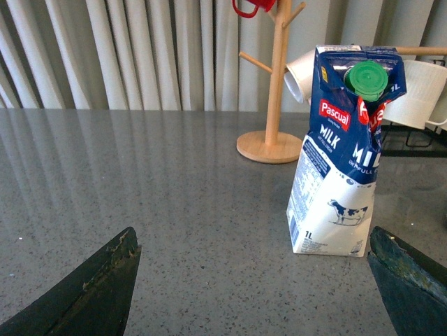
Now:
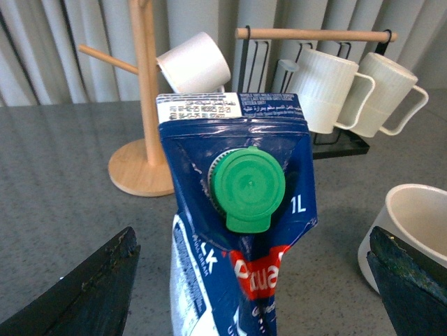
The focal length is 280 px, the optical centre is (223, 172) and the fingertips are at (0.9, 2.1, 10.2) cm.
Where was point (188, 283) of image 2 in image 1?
[316, 165]
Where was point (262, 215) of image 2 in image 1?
[374, 93]
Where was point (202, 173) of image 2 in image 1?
[341, 75]
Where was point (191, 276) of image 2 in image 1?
[318, 160]
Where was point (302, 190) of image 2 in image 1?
[397, 81]
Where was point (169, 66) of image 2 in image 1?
[295, 68]
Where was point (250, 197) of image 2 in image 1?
[368, 83]
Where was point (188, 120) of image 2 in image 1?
[334, 51]
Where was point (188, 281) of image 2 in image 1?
[316, 164]
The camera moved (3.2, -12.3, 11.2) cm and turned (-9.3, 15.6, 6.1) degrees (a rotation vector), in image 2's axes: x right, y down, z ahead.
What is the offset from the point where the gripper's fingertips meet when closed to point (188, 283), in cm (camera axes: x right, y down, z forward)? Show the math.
Match in image 1: (316, 165)
Lens distortion: small
Without the rotation = (316, 165) rotated by (9.3, -15.6, -6.1) degrees = (234, 115)
Disparity in y = 115 - 283 = -168 px
Pixels from centre = 115 - 172 = -57 px
Depth = (focal length * move down - pixels from centre * move ahead) / disparity = (280 * (-12.3) - (-57) * 11.2) / (-168) = (-3444 - (-638.4)) / (-168) = -2805.6 / (-168) = 16.7 cm
Right of the camera = (x - centre x) * depth / focal length = (188 - 223) * 16.7 / 280 = -2.1 cm
Down from the camera = (y - centre y) * depth / focal length = (283 - 172) * 16.7 / 280 = 6.6 cm
From the fingertips = (right, down, depth) - fingertips = (-2.1, 6.6, 16.7) - (0.9, 2.1, 10.2) = (-3.0, 4.5, 6.5) cm
Would closing now pinch that exact spot? no
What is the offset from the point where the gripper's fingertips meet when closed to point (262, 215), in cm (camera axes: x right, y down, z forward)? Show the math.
Match in image 1: (374, 93)
Lens distortion: small
Without the rotation = (374, 93) rotated by (9.3, -15.6, -6.1) degrees = (281, 40)
Disparity in y = 40 - 215 = -175 px
Pixels from centre = 40 - 172 = -132 px
Depth = (focal length * move down - pixels from centre * move ahead) / disparity = (280 * (-12.3) - (-132) * 11.2) / (-175) = (-3444 - (-1478.4)) / (-175) = -1965.6 / (-175) = 11.2 cm
Right of the camera = (x - centre x) * depth / focal length = (262 - 223) * 11.2 / 280 = 1.6 cm
Down from the camera = (y - centre y) * depth / focal length = (215 - 172) * 11.2 / 280 = 1.7 cm
From the fingertips = (right, down, depth) - fingertips = (1.6, 1.7, 11.2) - (0.9, 2.1, 10.2) = (0.7, -0.4, 1.0) cm
Would closing now pinch that exact spot? maybe
